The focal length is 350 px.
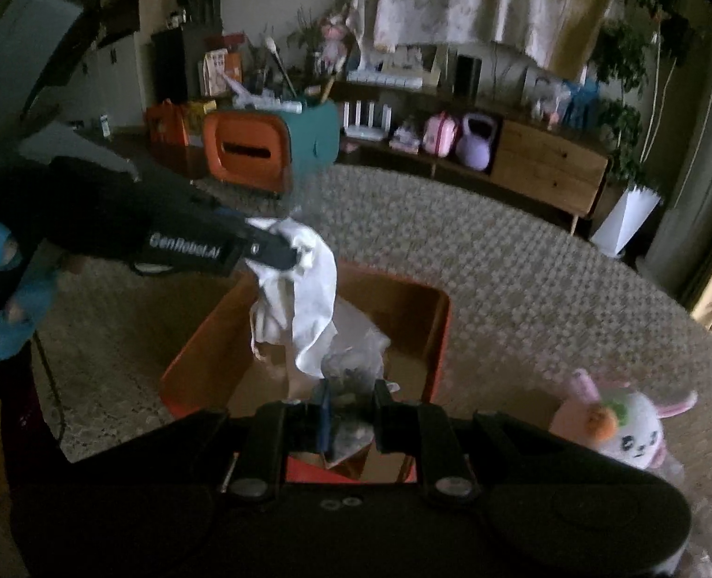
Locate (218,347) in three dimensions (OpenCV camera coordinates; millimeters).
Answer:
(-111, 47, 264)

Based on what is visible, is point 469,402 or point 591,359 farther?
point 591,359

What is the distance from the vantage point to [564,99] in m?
1.16

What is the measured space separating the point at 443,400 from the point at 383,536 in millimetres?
257

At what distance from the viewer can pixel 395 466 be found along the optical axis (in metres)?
0.23

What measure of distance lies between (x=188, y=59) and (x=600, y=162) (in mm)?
2472

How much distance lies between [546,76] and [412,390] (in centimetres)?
172.2

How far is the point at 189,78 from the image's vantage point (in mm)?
1880

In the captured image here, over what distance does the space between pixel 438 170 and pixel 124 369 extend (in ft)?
5.71

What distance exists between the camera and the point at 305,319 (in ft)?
0.69

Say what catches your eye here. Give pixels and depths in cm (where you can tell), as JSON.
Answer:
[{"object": "crumpled clear plastic bag", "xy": [353, 368]}, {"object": "round patterned table", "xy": [524, 277], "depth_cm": 41.7}, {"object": "orange box", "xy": [435, 333]}, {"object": "white cloth", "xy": [309, 305], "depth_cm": 21.0}]

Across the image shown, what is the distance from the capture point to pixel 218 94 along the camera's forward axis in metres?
1.92

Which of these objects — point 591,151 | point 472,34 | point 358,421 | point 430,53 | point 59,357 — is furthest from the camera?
point 430,53

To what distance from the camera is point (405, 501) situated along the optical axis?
2.02 inches

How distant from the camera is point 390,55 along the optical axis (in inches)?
60.19

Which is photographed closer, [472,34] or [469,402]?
[469,402]

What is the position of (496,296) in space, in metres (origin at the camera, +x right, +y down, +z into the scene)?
(0.164, 0.008, 0.385)

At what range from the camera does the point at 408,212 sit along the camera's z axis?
51.3 centimetres
